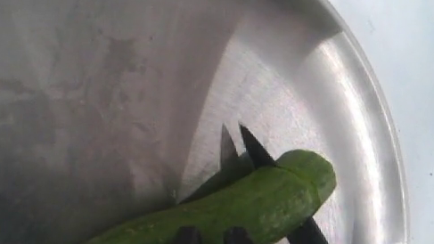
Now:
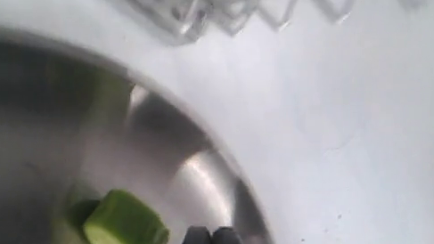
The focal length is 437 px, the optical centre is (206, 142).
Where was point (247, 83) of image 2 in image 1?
[390, 6]
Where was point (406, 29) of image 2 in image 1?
out of view
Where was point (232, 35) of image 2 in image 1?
out of view
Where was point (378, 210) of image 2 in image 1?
out of view
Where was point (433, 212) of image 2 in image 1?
out of view
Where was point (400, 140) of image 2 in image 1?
out of view
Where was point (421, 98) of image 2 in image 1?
out of view
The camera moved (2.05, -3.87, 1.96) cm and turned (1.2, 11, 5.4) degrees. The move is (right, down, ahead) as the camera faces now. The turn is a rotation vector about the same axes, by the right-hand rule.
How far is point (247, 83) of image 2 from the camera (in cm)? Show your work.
Same point in image 1: (390, 6)
Lens distortion: small
Without the rotation = (390, 6) rotated by (-1.2, -11, -5.4) degrees = (285, 11)
Disparity in y = 11 − 83 = -72 px
Pixels from centre = 11 − 142 = -131 px
Depth = (focal length × move down − pixels from centre × move ahead) ÷ disparity = (437 × (-3.87) − (-131) × 1.96) ÷ (-72) = (-1691.19 − (-256.76)) ÷ (-72) = -1434.43 ÷ (-72) = 19.9 cm
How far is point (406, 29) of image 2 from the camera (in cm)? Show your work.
Same point in image 1: out of view, so can't triangulate
Depth by eye ≈ 33.6 cm
